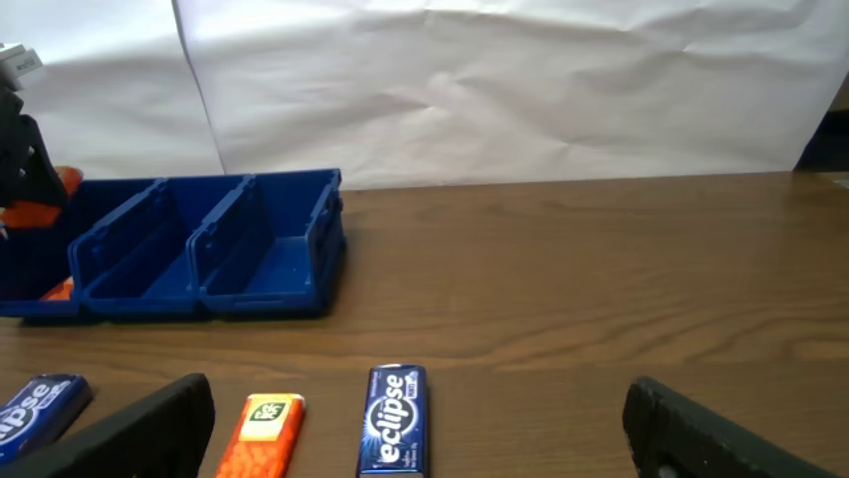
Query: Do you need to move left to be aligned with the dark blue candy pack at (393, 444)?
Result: Yes.
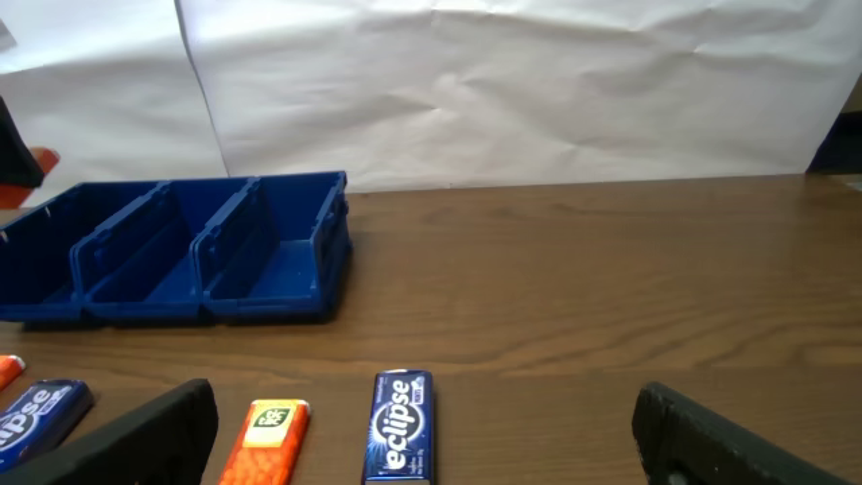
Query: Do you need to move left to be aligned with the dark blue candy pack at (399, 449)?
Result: Yes.
